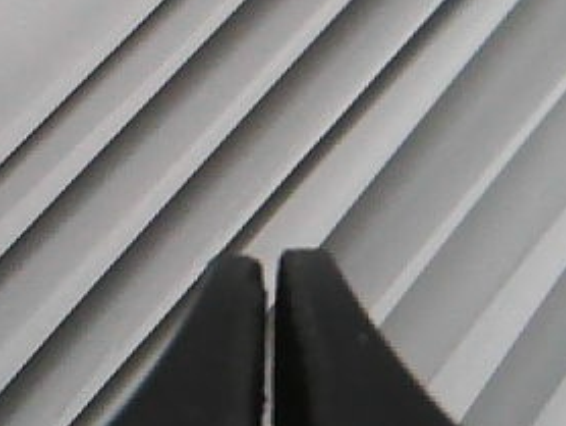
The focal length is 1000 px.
[INFO] camera range to the spot at pixel 119,84: 91.1 centimetres
[INFO] distance from camera to the spot at pixel 562,90: 113.0 centimetres
[INFO] measured depth of the spot at pixel 524,274: 107.9 centimetres
[INFO] distance the spot at pixel 58,302 to the spot at pixel 294,5: 36.0 centimetres
[INFO] camera-to-spot at pixel 294,5 distance: 97.9 centimetres
[INFO] range to the spot at pixel 27,117: 85.2 centimetres
[INFO] camera distance difference the spot at pixel 457,217 vs the spot at pixel 58,302: 15.6 centimetres
